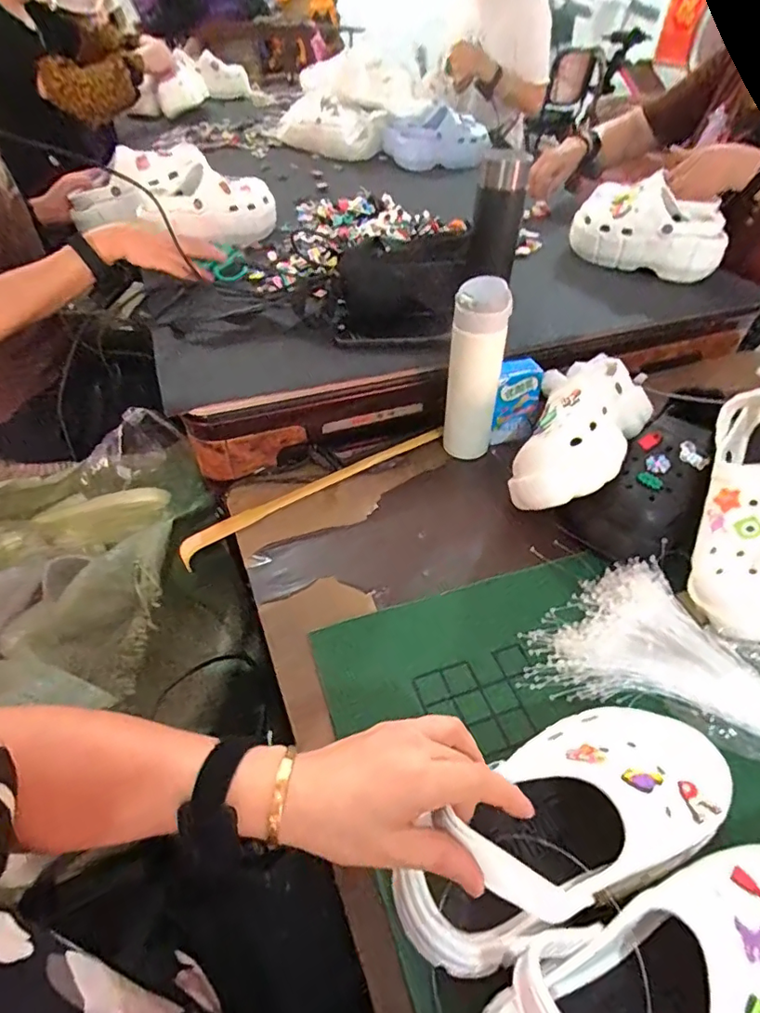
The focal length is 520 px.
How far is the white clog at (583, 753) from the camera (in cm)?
34.4
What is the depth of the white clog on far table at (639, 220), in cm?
91.5
